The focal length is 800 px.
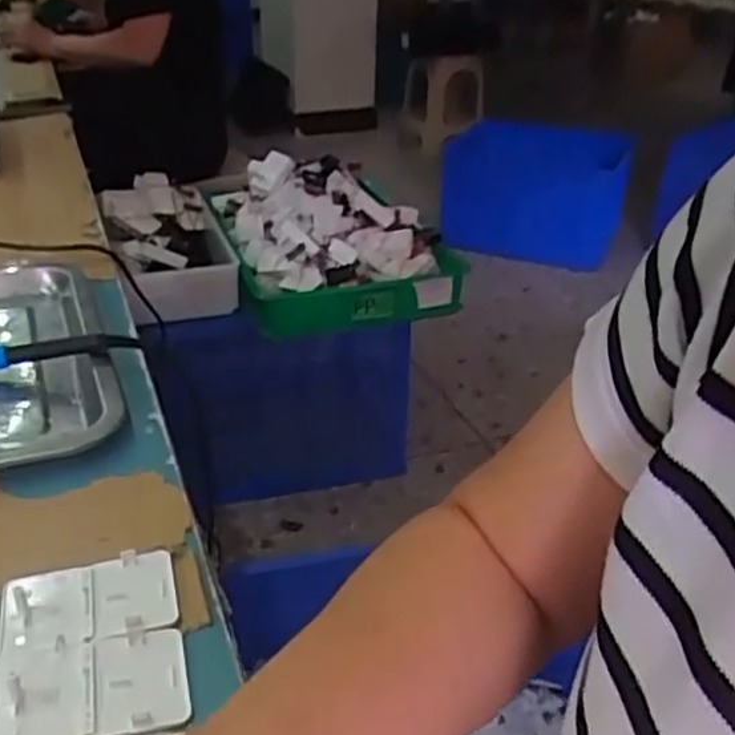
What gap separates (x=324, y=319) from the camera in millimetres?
1501

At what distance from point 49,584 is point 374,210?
1.31 meters

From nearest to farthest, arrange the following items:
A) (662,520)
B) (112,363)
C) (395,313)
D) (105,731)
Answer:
(662,520) → (105,731) → (112,363) → (395,313)

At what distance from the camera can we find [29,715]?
35.2 cm

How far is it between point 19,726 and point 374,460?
1.59 meters

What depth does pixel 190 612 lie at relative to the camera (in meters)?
0.41

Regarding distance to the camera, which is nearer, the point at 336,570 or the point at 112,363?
the point at 112,363

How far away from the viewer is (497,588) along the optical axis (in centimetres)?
32.1

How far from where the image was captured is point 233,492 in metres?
1.73

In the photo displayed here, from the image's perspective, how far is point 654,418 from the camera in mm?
275

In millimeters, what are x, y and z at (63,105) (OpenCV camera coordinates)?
(-545, -469, 1411)

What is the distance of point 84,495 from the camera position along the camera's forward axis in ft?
1.65

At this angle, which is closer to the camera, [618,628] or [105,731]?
[618,628]

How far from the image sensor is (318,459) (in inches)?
71.88

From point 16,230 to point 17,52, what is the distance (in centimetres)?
121.1

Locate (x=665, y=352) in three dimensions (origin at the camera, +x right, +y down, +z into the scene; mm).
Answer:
(98, -5, 267)

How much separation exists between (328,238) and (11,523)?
1.14 m

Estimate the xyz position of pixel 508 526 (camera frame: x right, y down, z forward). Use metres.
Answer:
(0.060, 0.068, 0.344)

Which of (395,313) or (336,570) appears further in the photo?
(395,313)

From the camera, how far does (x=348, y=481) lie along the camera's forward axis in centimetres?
191.2

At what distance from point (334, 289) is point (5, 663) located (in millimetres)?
1161

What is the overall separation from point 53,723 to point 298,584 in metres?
0.70

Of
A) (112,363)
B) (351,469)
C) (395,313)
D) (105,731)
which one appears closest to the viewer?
(105,731)
